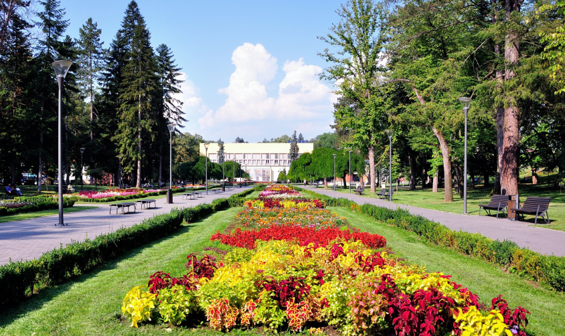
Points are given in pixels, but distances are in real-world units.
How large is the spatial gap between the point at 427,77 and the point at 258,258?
19.5 m

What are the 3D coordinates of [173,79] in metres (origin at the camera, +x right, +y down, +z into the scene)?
(-14.73, -11.95, 49.68)

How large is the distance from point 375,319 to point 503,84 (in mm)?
13161

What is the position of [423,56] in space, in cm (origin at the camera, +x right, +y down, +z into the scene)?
(1078, -852, 2784)

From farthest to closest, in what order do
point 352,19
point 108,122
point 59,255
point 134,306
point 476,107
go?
1. point 108,122
2. point 352,19
3. point 476,107
4. point 59,255
5. point 134,306

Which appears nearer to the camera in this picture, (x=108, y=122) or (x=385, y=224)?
(x=385, y=224)

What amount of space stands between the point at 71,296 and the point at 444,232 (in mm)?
7174

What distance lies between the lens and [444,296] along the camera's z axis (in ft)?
11.3

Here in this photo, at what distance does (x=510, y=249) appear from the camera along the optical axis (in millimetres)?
6010

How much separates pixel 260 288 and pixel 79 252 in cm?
357

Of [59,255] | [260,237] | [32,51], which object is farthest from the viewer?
[32,51]

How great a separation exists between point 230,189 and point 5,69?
23.6 meters

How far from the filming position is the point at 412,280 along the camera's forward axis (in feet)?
12.7

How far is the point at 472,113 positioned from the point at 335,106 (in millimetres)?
15515

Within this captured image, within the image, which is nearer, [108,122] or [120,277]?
[120,277]

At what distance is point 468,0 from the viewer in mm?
18143

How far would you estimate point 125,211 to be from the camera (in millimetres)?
17182

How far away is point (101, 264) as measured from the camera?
672 centimetres

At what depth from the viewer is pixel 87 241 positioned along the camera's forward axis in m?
6.56

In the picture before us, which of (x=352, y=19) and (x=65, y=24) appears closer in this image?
(x=352, y=19)

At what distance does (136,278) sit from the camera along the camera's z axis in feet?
18.7

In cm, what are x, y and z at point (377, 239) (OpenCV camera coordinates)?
(197, 147, 754)

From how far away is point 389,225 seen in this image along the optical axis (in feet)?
38.3
